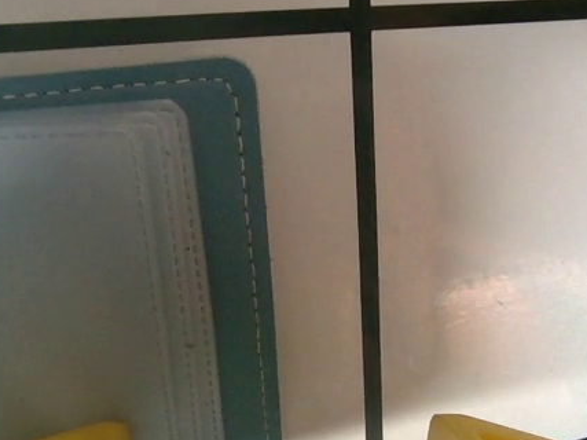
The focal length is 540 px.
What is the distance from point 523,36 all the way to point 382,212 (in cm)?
4.2

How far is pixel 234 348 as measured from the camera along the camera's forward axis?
0.10 metres

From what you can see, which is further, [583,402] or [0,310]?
[583,402]

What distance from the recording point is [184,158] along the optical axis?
0.09m

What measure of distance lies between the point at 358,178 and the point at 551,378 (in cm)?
7.0

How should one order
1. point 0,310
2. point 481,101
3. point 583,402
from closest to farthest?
point 0,310 → point 481,101 → point 583,402

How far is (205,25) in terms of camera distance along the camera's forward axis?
0.09 metres

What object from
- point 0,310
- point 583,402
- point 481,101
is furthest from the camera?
point 583,402

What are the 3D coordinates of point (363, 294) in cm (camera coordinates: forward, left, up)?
(10.6, -1.4, -1.5)

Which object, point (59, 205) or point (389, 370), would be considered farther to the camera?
point (389, 370)

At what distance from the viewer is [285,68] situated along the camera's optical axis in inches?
3.65

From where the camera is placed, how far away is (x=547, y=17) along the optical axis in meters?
0.11

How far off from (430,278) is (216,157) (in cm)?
5.0

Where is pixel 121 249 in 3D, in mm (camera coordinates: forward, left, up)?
(90, 29, -5)

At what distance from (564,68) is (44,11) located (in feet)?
0.31

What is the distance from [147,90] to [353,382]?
0.07m

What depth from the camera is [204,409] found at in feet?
0.33

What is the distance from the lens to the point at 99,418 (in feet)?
0.31

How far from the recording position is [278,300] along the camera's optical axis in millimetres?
101

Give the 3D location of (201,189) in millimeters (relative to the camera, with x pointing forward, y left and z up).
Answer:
(92, 16, 5)

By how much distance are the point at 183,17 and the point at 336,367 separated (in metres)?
0.07

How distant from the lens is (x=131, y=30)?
0.276ft
